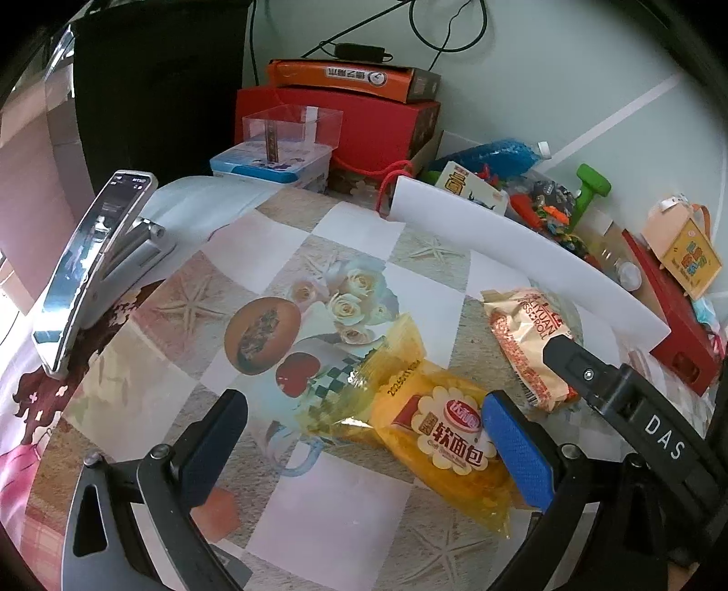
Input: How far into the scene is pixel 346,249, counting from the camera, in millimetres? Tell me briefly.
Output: Seen from the camera, pixel 346,249 lies at a depth of 204 mm.
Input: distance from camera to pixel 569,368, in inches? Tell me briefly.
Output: The distance from the camera to pixel 569,368 is 4.1 in.
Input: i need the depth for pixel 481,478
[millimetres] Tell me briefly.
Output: In camera coordinates, pixel 481,478 has a depth of 95 mm.
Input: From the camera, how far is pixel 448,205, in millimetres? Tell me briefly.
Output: Pixel 448,205 is at a depth of 242 mm.
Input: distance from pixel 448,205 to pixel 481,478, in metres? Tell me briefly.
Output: The distance from pixel 448,205 to pixel 481,478 is 0.228 m.
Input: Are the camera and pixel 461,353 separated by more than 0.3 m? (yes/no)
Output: no
